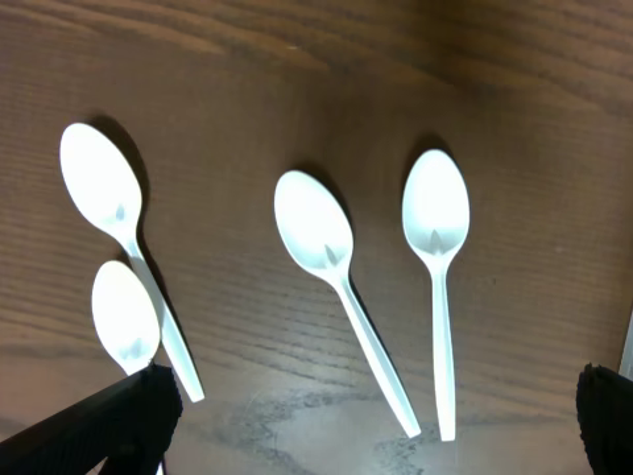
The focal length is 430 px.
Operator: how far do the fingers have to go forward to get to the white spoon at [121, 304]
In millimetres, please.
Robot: 127 millimetres.
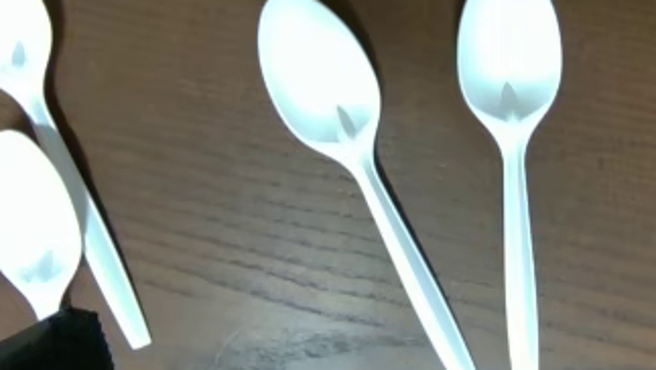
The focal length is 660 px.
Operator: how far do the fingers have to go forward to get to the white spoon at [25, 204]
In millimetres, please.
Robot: 127 millimetres.
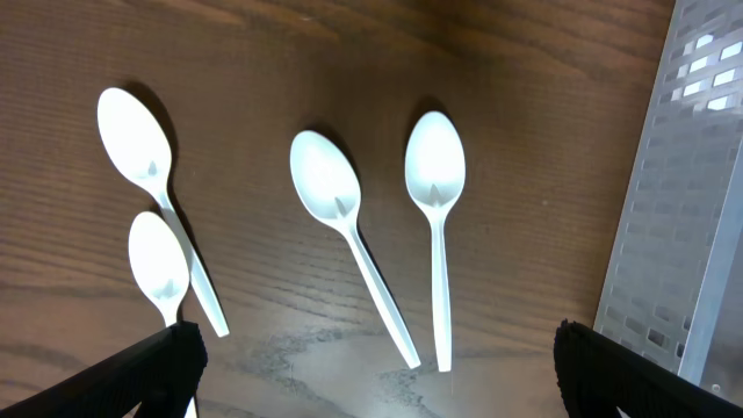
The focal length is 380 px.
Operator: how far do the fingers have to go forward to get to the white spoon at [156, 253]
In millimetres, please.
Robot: 128 millimetres.
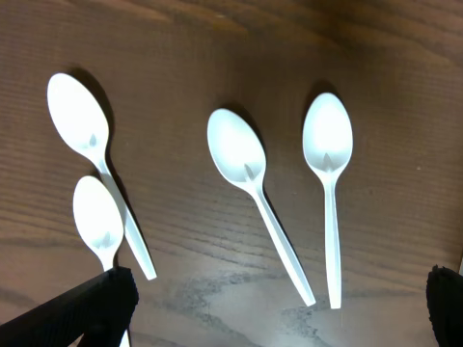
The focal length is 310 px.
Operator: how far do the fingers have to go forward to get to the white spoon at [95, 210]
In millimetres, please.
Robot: 129 millimetres.
